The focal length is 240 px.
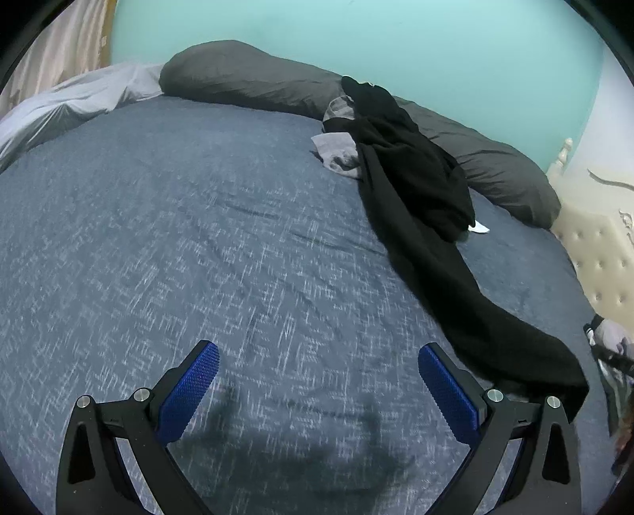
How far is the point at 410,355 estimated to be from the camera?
222mm

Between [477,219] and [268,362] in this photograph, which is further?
[477,219]

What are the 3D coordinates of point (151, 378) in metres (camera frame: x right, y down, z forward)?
(-0.123, 0.080, 0.138)

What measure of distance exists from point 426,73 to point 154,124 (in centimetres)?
105.0

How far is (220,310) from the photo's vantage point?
0.19 meters

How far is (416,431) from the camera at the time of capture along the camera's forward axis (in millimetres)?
172

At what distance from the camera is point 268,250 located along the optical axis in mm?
258

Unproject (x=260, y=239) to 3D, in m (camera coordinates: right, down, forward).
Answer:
(-0.063, -0.035, 0.265)

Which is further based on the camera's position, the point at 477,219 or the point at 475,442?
the point at 477,219

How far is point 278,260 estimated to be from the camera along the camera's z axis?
0.25 meters

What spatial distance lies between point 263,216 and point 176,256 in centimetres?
12.1

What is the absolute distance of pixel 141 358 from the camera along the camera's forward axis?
0.14 metres

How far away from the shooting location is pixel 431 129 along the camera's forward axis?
0.71 meters

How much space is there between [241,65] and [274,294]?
0.86m

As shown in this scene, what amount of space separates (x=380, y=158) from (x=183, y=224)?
344mm

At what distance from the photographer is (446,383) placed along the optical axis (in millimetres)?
80
